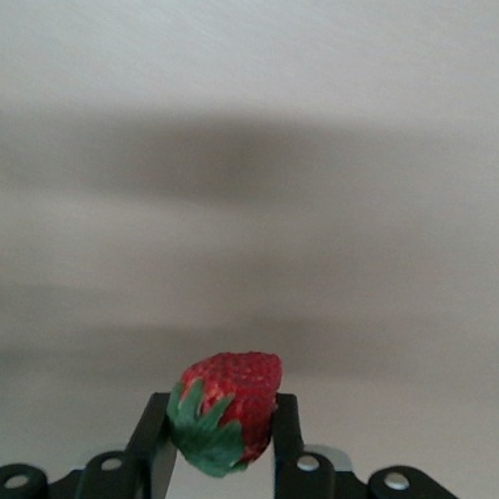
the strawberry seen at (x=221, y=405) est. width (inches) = 1.1
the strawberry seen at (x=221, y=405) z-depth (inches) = 5.2
